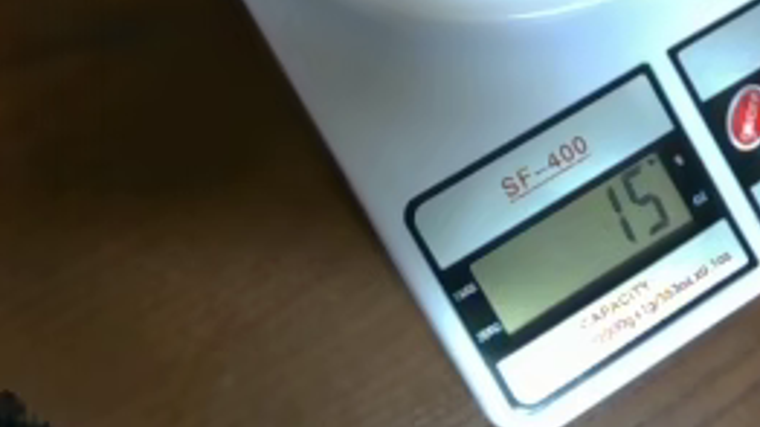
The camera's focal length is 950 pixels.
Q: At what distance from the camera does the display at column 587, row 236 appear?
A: 21.8 cm.
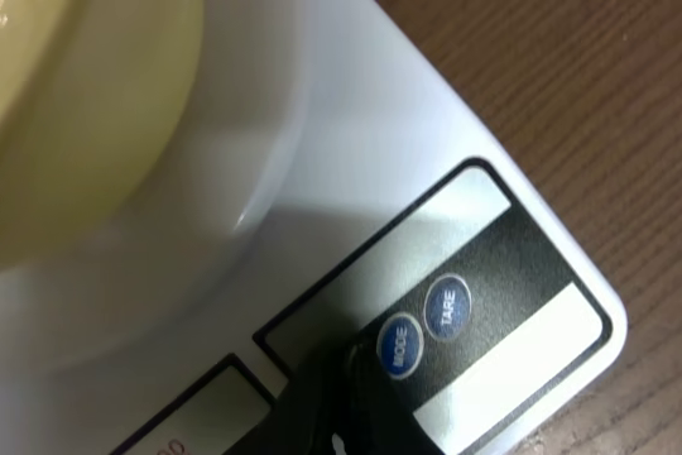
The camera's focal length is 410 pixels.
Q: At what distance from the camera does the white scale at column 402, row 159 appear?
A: 9.3 cm.
